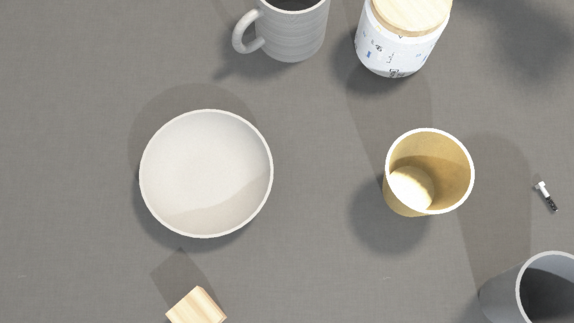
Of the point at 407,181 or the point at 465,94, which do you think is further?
the point at 465,94

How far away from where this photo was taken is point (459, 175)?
1.581ft

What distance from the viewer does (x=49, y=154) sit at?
53.8cm

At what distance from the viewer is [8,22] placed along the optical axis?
0.582m

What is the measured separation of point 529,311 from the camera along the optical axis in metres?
0.492

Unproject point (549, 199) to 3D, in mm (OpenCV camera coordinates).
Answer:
(267, 39, 526)

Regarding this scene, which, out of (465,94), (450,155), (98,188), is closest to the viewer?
(450,155)

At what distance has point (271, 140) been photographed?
54.7cm

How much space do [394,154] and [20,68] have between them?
41.4 centimetres

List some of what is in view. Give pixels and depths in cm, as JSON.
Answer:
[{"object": "bowl", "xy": [205, 173], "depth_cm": 53.0}, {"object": "mug", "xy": [284, 28], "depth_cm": 50.8}, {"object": "bolt", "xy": [546, 195], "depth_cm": 52.7}, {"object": "block", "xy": [196, 309], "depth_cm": 46.0}]

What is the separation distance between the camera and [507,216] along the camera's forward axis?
527mm

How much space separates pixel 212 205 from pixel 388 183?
0.179 meters

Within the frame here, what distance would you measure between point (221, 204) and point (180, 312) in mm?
114

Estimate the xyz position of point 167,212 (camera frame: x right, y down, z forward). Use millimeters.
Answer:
(-117, 50, 505)

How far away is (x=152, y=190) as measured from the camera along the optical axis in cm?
50.9

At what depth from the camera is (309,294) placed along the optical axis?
1.643 feet

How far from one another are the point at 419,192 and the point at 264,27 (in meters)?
0.231

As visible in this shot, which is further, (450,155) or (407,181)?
(407,181)
